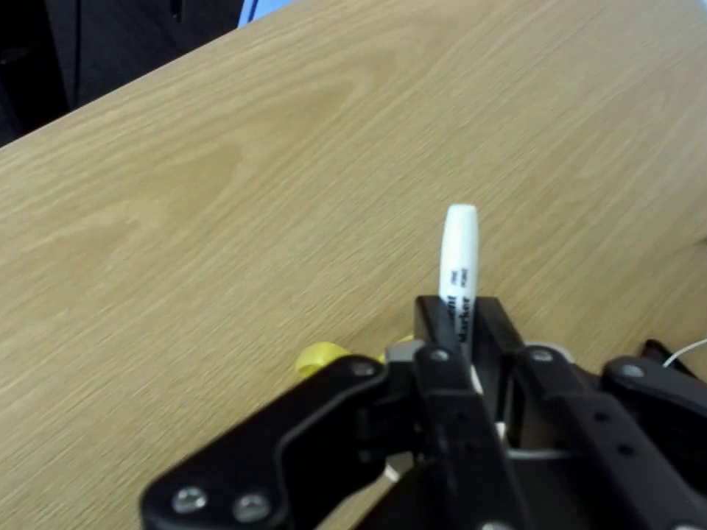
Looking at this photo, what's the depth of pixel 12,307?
About 14.0 in.

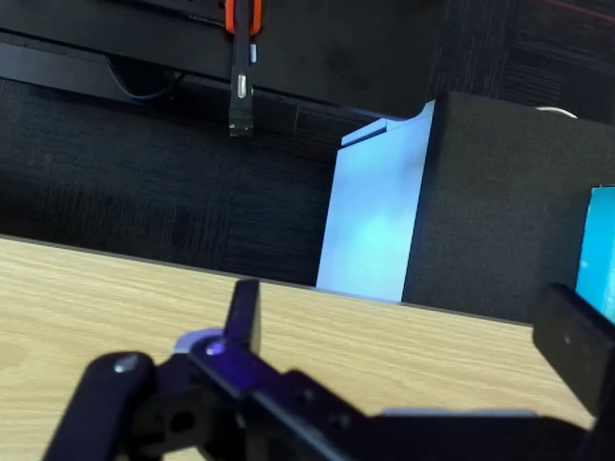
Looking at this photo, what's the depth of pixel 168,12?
About 16.8 in.

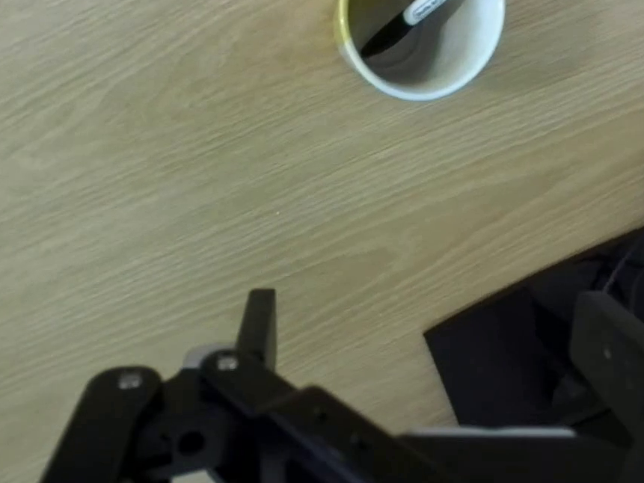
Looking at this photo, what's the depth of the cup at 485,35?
About 13.1 in.

